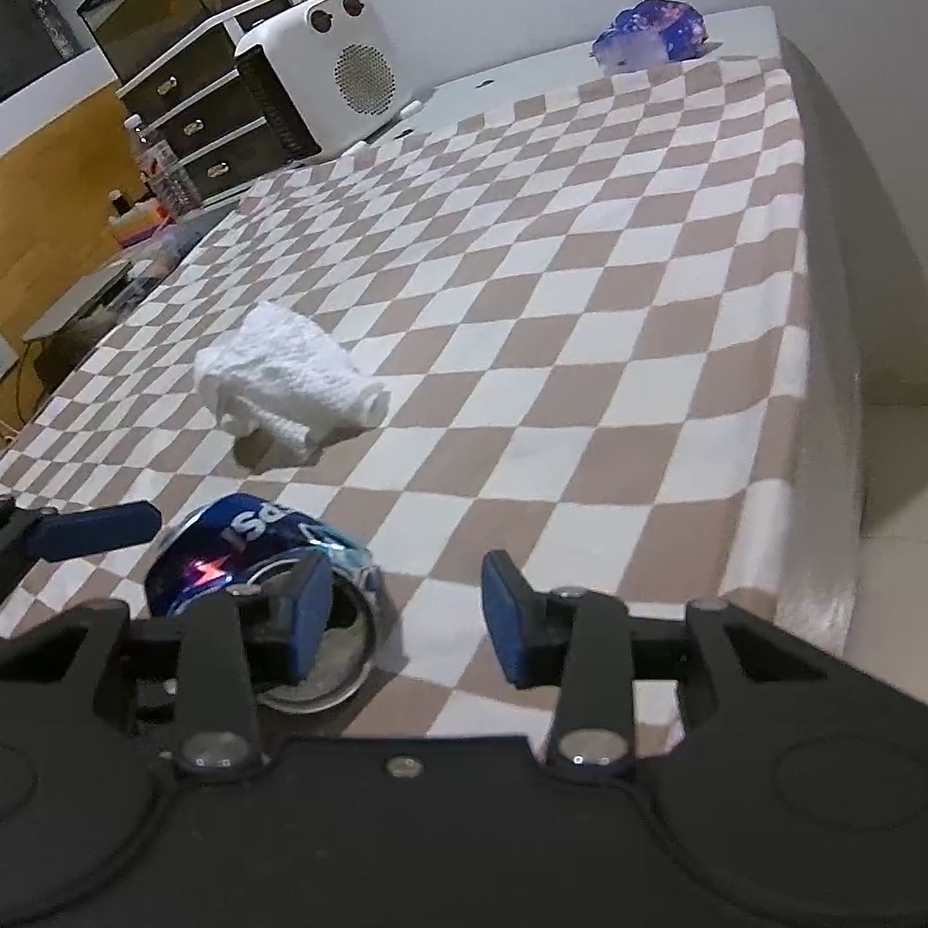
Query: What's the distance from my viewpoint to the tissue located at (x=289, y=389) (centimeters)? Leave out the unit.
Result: 33.1
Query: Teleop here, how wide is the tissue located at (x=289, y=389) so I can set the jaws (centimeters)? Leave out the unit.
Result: 9.2
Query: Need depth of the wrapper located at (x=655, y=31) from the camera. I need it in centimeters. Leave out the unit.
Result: 53.9
